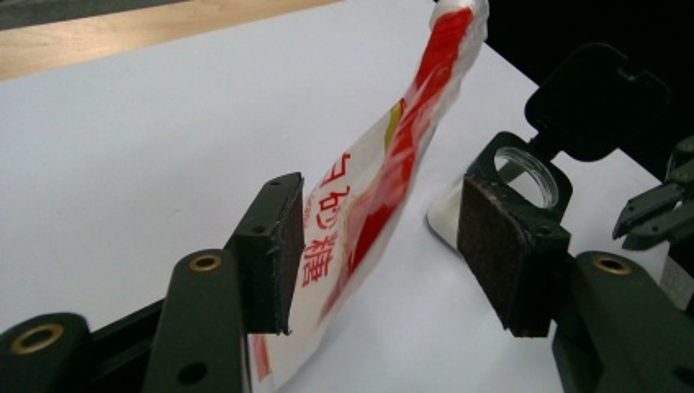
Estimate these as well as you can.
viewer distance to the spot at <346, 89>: 37.8 cm
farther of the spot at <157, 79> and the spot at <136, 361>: the spot at <157, 79>
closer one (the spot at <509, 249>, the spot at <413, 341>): the spot at <509, 249>
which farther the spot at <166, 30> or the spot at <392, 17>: the spot at <392, 17>
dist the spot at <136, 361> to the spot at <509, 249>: 7.7 cm
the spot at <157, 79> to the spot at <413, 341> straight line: 30.0 cm
